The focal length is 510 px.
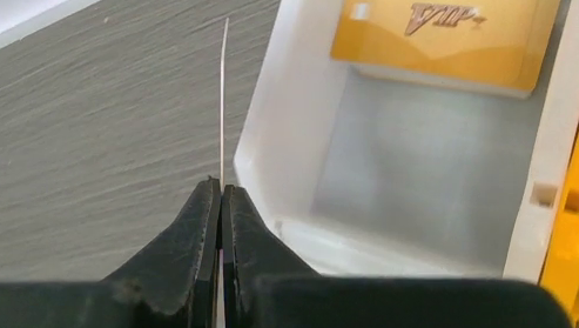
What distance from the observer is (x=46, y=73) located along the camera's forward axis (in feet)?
1.307

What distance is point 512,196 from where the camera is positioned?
245 millimetres

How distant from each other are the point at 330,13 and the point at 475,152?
0.097 m

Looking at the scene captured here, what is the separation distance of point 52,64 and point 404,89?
0.288 m

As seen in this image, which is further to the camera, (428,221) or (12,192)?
(12,192)

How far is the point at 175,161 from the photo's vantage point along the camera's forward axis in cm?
33.0

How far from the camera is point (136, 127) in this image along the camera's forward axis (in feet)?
1.144

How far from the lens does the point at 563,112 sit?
17.5 centimetres

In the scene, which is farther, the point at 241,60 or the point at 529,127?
the point at 241,60

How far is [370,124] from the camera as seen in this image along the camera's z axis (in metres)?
0.279

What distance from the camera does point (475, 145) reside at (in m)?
0.256

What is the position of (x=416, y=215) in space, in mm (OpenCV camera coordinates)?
(62, 25, 262)

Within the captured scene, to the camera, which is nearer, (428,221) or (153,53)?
(428,221)

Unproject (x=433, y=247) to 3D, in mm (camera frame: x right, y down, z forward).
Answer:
(68, 40, 255)

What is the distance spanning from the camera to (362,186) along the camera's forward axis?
0.276 m

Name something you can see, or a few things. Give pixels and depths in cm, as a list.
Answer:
- gold card (448,21): 23.6 cm
- white bin (293,125): 24.7 cm

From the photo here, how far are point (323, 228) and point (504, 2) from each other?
0.129 metres

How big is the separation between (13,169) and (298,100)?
0.279m
